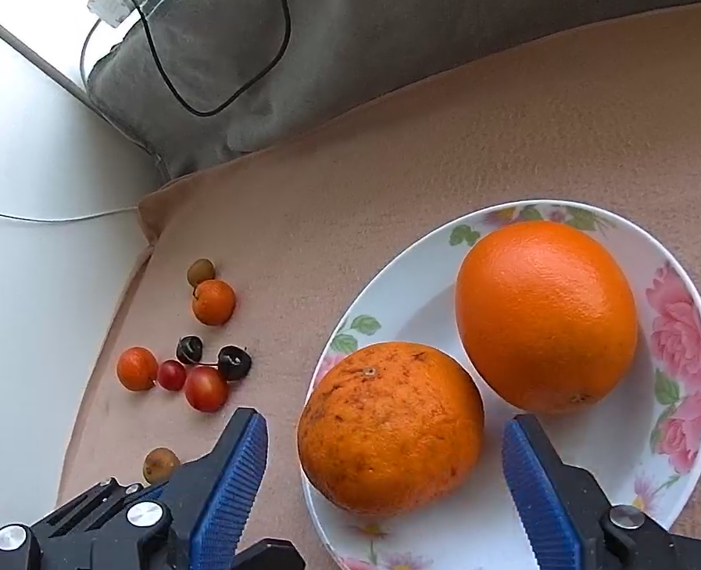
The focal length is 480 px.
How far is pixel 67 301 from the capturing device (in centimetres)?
49.6

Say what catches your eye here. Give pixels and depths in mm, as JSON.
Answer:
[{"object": "flower-patterned white plate", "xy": [684, 353], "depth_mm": 133}]

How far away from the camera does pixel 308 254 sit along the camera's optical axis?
352 millimetres

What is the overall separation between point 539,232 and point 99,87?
52.1 centimetres

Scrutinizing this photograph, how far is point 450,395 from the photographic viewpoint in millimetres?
160

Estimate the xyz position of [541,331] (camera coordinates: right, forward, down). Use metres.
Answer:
(0.059, 0.140, 0.014)

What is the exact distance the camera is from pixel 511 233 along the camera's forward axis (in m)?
0.166

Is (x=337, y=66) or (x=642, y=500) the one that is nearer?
(x=642, y=500)

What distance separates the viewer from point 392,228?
1.000 feet

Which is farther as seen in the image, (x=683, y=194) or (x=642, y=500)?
(x=683, y=194)

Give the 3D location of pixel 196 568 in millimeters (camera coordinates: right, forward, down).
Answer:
(-26, 67, 47)

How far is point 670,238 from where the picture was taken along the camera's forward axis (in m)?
0.179

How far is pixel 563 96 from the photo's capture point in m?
0.260

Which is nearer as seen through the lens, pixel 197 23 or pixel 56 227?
pixel 197 23

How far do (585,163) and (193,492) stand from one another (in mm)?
240

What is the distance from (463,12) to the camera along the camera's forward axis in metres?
0.272

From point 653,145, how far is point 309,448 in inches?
8.61

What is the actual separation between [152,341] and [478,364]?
37.8cm
